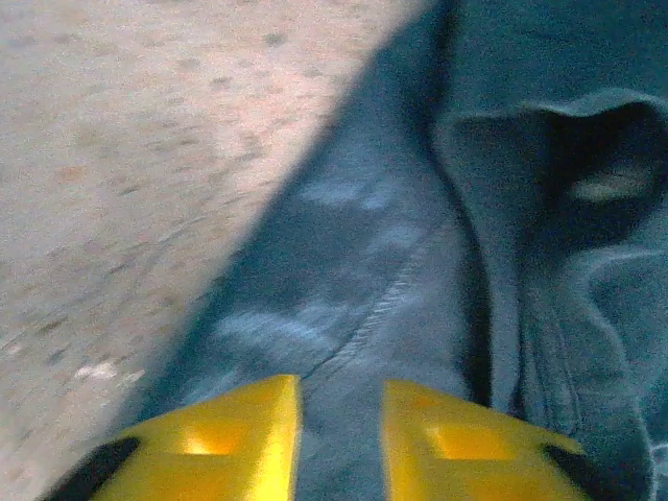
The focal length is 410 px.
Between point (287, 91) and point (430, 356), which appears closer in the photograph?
point (287, 91)

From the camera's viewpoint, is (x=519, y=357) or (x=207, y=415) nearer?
(x=207, y=415)

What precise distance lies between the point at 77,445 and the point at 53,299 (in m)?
0.042

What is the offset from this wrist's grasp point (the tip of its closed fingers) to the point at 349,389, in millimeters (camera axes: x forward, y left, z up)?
(38, -4, -11)

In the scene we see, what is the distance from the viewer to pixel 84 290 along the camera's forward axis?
10.2cm

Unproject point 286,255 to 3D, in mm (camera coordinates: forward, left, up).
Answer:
(116, 14, -1)

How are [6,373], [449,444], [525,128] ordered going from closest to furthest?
[449,444], [6,373], [525,128]

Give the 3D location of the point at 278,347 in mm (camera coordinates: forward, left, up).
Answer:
(117, 16, -28)

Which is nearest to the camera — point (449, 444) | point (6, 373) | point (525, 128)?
point (449, 444)

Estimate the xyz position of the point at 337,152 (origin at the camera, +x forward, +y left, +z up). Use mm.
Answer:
(116, -1, 28)

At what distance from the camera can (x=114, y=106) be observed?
9.7cm

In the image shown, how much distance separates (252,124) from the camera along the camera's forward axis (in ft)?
0.359

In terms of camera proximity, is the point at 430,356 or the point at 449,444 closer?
the point at 449,444

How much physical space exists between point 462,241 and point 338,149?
52mm

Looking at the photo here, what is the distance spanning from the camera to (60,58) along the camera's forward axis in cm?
9.1

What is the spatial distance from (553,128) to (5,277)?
0.157 meters

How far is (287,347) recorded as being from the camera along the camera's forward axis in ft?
0.388

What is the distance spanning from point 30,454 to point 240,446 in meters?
0.081

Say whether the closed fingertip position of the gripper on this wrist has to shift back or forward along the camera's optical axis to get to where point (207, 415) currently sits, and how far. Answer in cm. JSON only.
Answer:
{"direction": "back", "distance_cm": 2.2}

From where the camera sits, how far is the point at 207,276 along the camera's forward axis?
113mm

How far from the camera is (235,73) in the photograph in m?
0.105

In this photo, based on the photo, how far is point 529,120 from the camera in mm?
125

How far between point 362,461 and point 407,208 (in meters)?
0.088

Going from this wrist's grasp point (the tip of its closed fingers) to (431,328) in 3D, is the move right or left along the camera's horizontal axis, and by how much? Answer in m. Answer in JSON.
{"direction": "right", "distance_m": 0.032}

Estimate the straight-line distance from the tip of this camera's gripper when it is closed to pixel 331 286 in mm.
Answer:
36

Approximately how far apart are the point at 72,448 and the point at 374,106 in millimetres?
127

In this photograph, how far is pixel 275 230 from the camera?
0.114m
